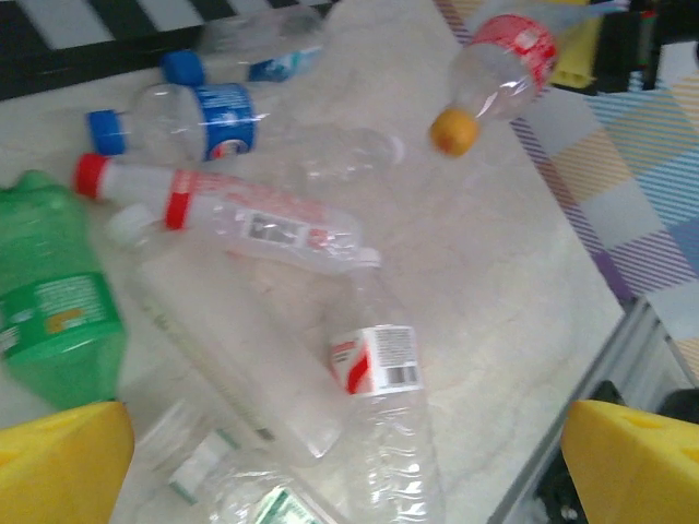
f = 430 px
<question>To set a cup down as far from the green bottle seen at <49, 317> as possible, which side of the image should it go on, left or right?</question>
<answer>right</answer>
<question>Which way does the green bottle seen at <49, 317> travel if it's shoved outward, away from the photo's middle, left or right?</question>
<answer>left</answer>
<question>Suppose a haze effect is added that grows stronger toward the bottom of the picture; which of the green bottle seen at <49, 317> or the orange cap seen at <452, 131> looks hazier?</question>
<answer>the green bottle</answer>
